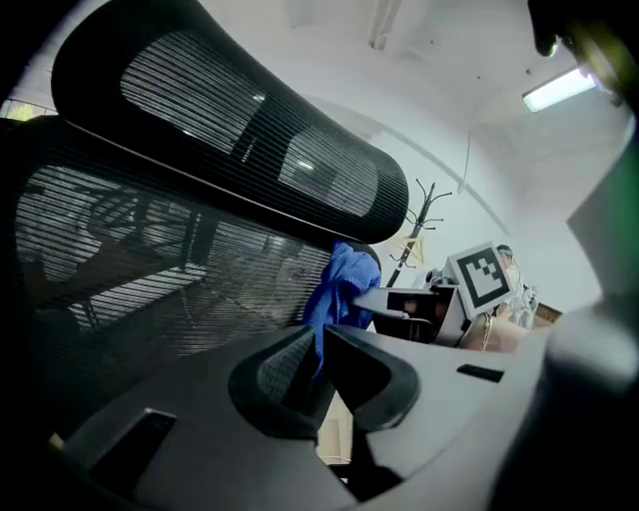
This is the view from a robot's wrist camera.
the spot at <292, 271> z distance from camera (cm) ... 17.3
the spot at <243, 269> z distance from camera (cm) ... 13.3
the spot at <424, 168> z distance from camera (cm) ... 118.8
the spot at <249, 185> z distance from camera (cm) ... 11.2
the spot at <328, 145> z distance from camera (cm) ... 15.0
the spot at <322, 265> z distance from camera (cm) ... 20.5
